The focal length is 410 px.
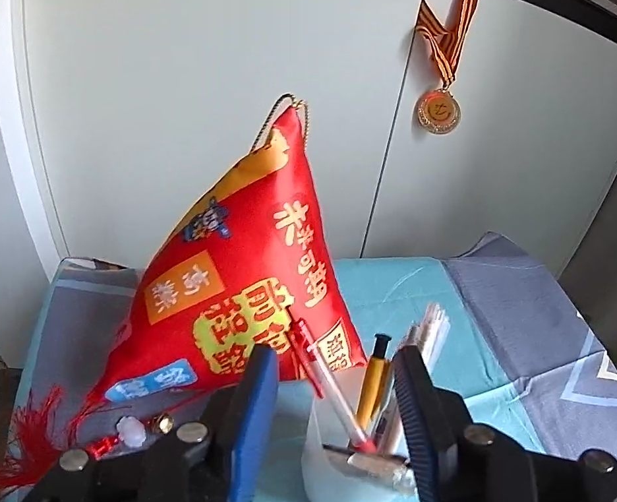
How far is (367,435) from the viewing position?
21.4 cm

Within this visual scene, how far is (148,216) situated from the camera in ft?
1.955

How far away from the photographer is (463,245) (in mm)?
739

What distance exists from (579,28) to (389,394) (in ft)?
2.048

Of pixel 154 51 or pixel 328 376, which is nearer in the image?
pixel 328 376

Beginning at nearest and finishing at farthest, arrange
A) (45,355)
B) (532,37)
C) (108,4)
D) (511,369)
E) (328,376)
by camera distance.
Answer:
(328,376)
(45,355)
(511,369)
(108,4)
(532,37)

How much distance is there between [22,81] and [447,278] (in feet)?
1.972

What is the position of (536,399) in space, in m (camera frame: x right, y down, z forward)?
(0.207, 0.137, 0.309)

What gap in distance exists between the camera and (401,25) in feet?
1.490

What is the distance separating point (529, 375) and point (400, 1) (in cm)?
45.7

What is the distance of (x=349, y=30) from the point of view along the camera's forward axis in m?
0.453

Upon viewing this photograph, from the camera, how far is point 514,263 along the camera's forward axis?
46.3 centimetres

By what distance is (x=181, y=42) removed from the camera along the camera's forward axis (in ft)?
1.424

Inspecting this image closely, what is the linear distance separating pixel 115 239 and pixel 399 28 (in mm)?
532

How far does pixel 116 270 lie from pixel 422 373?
1.185ft

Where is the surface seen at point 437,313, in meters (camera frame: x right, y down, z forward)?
(0.065, 0.032, 0.195)

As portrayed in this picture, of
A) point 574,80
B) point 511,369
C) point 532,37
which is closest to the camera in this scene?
point 511,369

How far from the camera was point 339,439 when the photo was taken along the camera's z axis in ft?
0.667

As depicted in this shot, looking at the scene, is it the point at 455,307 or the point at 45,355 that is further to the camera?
the point at 455,307

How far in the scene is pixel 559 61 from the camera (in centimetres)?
49.9

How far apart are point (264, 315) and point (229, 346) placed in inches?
1.10

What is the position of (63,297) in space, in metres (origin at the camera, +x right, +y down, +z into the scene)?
(-0.241, 0.045, 0.342)

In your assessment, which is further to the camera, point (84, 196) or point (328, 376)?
point (84, 196)
